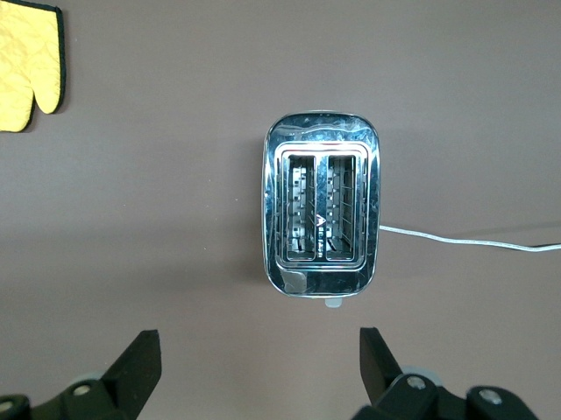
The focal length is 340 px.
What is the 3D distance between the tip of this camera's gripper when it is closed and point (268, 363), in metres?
0.550

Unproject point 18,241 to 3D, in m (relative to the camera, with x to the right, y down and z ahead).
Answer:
(-0.500, 0.056, 0.637)

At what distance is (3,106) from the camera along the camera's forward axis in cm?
59.0

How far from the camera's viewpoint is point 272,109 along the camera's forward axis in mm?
605

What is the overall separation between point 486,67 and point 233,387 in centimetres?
75.7

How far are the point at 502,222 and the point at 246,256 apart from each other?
478mm

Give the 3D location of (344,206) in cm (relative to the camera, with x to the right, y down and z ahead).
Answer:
(9.3, -0.8, 51.8)

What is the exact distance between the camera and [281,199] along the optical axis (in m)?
0.442

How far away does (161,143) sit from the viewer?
615 mm

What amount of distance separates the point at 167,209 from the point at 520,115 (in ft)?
2.160

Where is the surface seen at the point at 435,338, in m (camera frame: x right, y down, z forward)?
(0.293, 0.244, 0.648)

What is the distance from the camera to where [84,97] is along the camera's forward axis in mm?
607

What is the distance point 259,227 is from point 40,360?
51.1 centimetres

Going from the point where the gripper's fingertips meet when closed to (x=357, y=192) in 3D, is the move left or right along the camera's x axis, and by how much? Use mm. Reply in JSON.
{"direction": "right", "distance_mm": 109}

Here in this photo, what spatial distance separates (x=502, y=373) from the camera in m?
0.653

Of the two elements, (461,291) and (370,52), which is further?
(461,291)

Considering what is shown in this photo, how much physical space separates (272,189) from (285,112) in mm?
223

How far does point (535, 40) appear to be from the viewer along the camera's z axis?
1.913 feet

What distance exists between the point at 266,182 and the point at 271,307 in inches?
11.96

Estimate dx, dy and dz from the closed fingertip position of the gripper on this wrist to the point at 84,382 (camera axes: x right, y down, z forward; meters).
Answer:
(-0.052, -0.005, -0.057)

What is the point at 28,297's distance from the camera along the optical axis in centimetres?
65.0

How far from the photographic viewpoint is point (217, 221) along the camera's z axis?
630 mm

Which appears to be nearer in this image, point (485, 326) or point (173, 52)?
point (173, 52)

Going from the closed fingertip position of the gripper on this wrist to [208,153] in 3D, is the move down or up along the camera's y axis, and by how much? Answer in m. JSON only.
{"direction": "up", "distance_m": 0.165}
